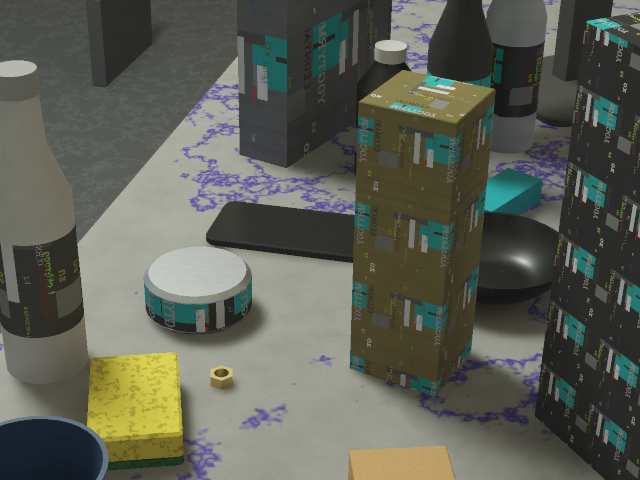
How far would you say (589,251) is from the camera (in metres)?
0.74

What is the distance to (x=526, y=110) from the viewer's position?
119.7cm

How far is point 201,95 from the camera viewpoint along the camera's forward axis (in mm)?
3305

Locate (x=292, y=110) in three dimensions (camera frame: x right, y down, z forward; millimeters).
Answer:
(-27, -127, 1156)

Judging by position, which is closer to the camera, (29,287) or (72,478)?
(72,478)

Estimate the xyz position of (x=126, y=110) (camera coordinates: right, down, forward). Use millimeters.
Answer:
(-524, -351, 3204)

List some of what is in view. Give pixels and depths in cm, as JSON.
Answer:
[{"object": "sponge", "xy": [137, 409], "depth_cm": 79.0}, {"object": "bottle", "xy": [36, 242], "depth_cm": 80.2}]

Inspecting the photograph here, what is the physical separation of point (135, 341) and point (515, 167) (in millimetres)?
464

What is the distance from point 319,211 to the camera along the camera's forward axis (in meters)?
1.08

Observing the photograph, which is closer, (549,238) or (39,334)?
(39,334)

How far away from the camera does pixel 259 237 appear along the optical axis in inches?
40.81

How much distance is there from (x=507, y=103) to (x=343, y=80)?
17.2 centimetres

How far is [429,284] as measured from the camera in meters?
0.81

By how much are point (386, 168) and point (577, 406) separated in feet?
0.66

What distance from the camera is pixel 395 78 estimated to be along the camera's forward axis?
81.1 centimetres

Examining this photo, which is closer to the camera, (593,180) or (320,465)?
(593,180)

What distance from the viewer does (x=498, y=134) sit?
120.8 centimetres

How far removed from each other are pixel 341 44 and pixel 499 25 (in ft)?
0.53
